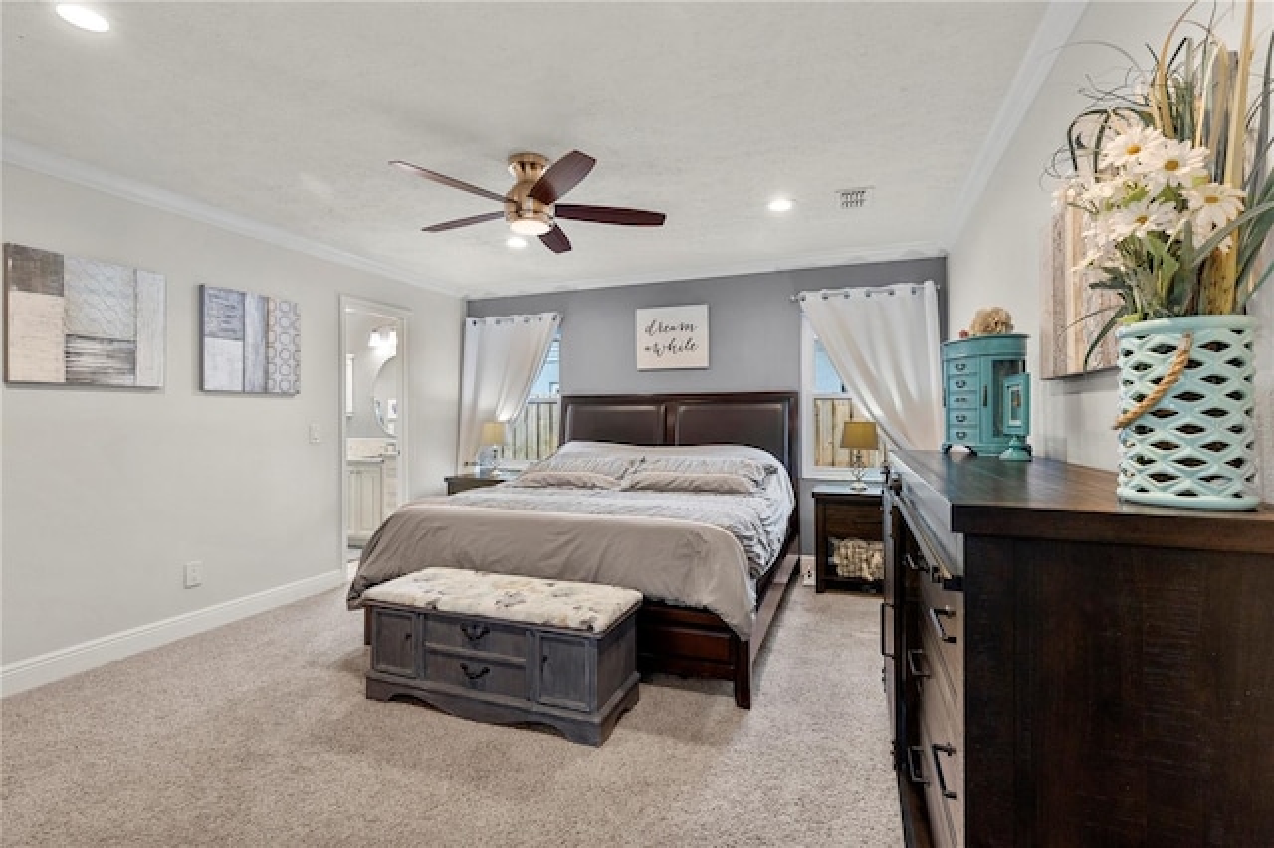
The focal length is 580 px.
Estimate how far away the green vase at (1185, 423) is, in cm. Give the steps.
Opposite edges: (1193, 315), (1193, 509)
Actual size ≈ 27.0 cm
Size in pixels = 509 - 315 = 194 px
Depth = focal length · actual size / size in pixels = 580 · 27.0 / 194 = 80.7 cm
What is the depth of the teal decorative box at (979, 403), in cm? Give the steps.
Opposite edges: (986, 335), (986, 456)
Actual size ≈ 38.0 cm
Size in pixels = 456 - 335 = 121 px
Depth = focal length · actual size / size in pixels = 580 · 38.0 / 121 = 182.1 cm
